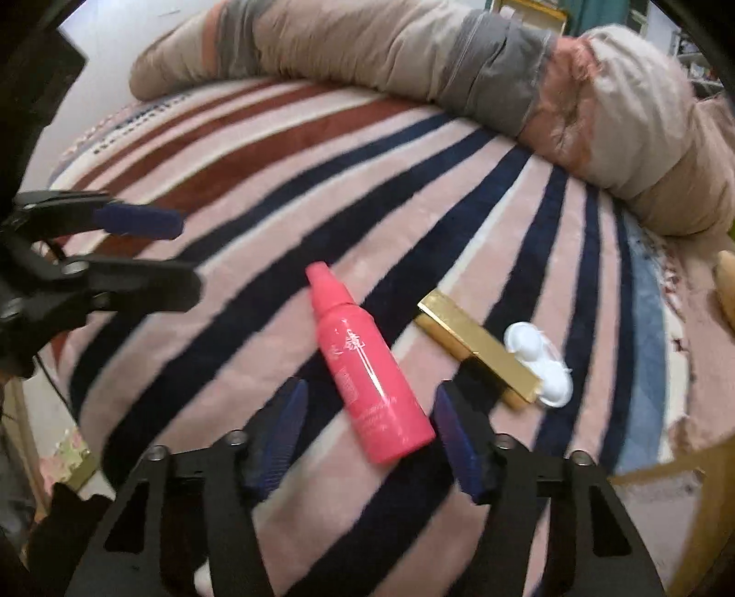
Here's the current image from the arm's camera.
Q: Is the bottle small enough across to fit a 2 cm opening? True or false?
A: false
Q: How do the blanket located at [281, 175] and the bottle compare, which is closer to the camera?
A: bottle
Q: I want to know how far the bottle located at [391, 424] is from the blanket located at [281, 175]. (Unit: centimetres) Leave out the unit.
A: 23.9
